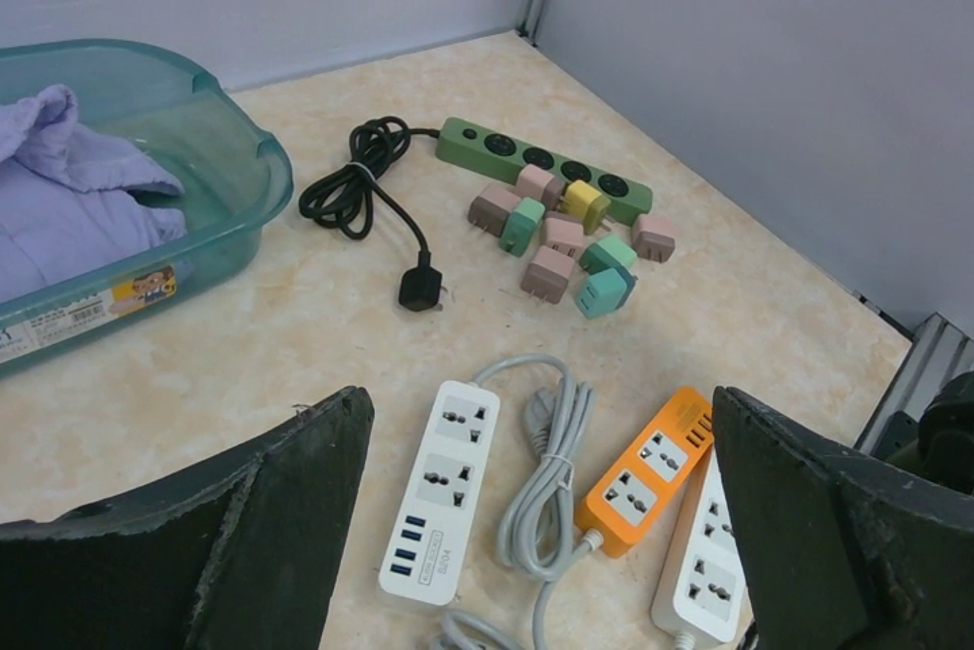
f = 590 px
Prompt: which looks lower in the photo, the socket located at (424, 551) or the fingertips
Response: the socket located at (424, 551)

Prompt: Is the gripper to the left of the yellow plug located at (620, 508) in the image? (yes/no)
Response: yes

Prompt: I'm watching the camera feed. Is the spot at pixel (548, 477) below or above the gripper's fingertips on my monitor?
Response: below

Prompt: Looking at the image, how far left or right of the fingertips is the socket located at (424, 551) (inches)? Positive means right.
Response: -2.9

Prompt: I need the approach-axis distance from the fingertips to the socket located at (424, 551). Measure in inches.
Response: 1.8

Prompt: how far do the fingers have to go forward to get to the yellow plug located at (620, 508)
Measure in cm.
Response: 9.1

